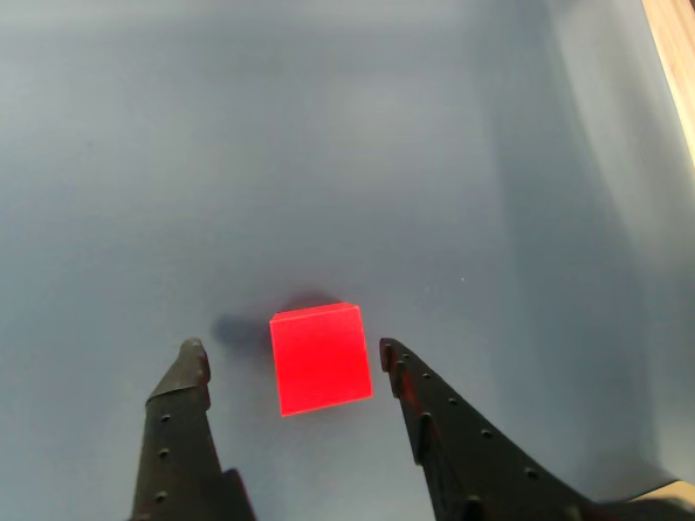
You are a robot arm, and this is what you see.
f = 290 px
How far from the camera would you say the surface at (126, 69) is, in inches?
roughly 5.7 inches
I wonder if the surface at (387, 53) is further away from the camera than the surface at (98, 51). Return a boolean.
true
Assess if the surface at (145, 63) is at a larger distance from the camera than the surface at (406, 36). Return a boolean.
false
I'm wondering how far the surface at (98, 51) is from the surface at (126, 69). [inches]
roughly 0.6 inches
